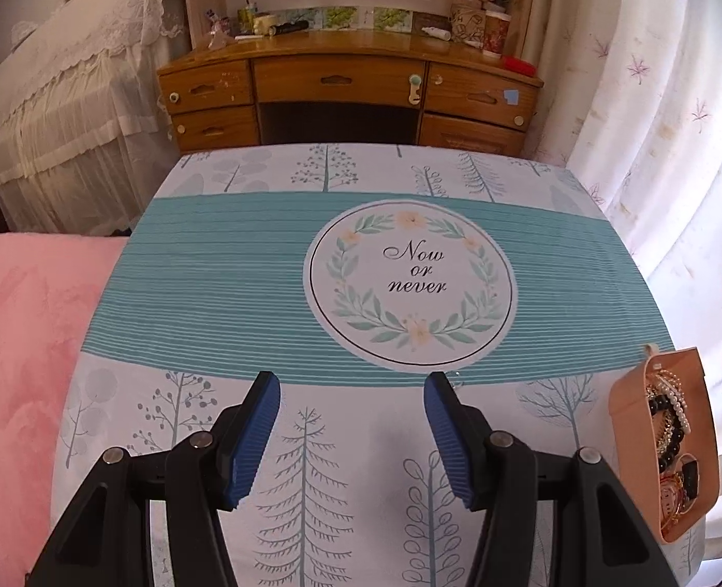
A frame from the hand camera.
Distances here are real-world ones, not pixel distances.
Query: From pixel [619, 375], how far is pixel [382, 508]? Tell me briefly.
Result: They're about 25.2 centimeters apart.
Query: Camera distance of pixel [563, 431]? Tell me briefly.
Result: Depth: 20.1 centimeters.
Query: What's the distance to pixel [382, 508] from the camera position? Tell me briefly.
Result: That's 17.3 centimeters.
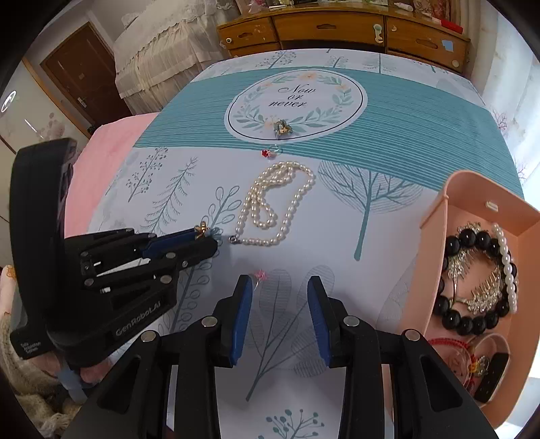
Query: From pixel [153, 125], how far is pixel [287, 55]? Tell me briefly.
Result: They're about 32.9 centimeters apart.
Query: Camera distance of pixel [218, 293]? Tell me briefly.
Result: Depth: 16.2 centimeters.
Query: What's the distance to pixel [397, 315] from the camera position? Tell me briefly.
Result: That's 12.1 centimeters.
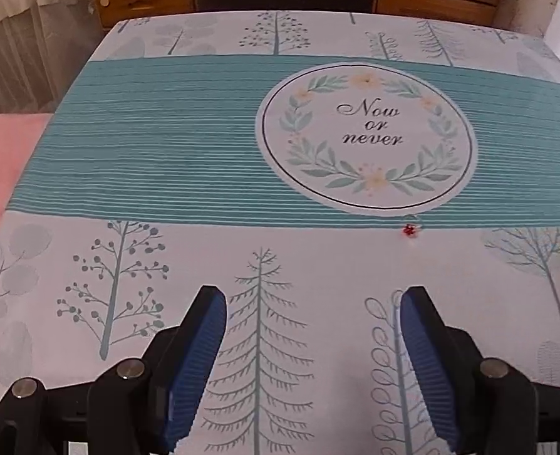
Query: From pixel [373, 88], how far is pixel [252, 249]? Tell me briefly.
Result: They're about 21.5 centimeters apart.
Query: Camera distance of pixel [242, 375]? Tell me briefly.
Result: Depth: 21.5 centimeters.
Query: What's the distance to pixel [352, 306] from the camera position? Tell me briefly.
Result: That's 23.8 centimeters.
